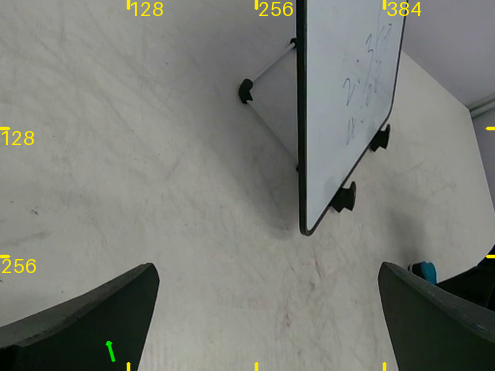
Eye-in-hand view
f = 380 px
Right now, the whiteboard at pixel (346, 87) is 241 mm from the gripper tips.
